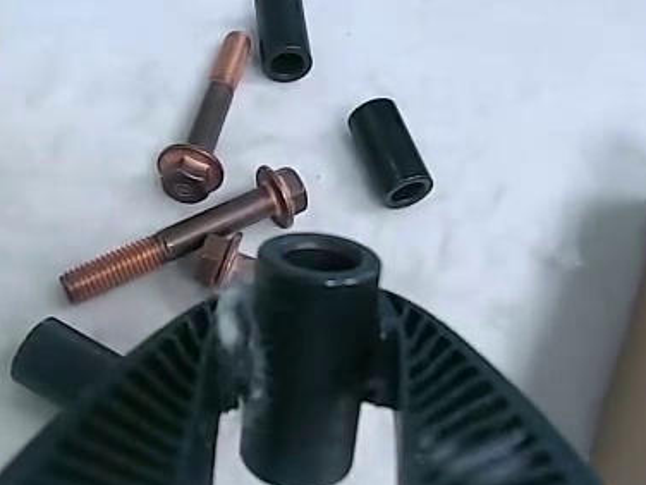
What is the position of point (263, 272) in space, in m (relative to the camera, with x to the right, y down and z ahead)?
(-0.009, 0.005, 0.122)

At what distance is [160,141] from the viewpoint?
26.2cm

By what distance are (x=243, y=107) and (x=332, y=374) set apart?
0.17 meters

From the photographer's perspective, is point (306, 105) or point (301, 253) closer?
point (301, 253)

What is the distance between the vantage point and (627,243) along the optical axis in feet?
0.90

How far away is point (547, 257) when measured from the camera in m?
0.26

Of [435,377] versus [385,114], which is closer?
[435,377]

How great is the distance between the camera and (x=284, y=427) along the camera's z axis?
12.7 centimetres

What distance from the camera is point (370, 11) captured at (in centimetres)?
31.6

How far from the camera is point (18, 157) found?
24.8 centimetres

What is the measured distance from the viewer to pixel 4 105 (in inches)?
10.17

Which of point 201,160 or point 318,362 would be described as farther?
point 201,160

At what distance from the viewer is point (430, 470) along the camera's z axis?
0.09 m

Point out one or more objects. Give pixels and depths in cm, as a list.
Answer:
- upright black sleeve (303,372): 12.2 cm

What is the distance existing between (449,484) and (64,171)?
0.19 metres

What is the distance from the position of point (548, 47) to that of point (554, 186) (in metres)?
0.08

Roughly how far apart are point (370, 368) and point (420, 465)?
0.04 meters

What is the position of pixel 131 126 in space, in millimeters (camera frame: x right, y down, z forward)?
(-65, -40, 264)
